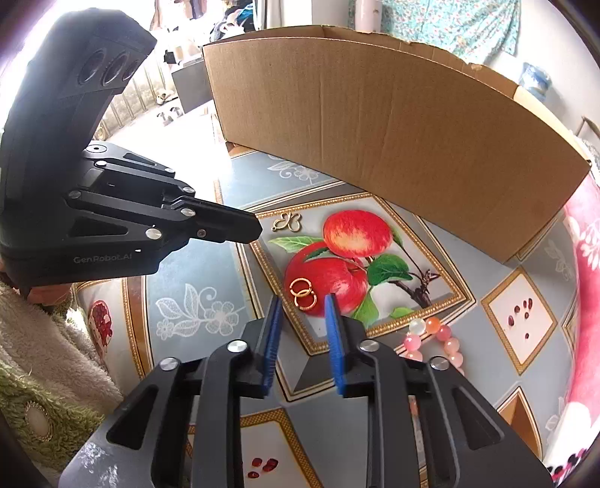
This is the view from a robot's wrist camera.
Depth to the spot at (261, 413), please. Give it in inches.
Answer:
3.7 inches
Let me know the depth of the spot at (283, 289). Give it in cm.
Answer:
13.5 centimeters
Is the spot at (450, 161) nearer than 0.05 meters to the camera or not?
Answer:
no
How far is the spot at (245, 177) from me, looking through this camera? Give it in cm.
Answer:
19.0 centimeters
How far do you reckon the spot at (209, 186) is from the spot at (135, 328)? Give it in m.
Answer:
0.133 meters
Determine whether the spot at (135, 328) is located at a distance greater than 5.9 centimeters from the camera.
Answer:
yes
